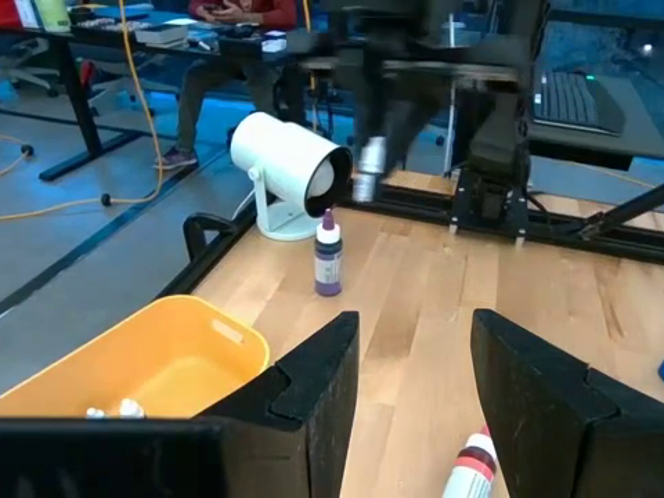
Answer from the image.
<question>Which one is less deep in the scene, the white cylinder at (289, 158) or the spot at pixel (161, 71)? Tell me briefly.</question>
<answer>the white cylinder at (289, 158)</answer>
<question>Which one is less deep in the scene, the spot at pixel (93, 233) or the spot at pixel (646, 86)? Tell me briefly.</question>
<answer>the spot at pixel (93, 233)</answer>
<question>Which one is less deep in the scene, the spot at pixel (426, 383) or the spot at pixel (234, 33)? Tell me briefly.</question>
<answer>the spot at pixel (426, 383)</answer>
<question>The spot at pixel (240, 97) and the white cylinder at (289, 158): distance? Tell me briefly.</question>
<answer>About 10.3 ft.</answer>
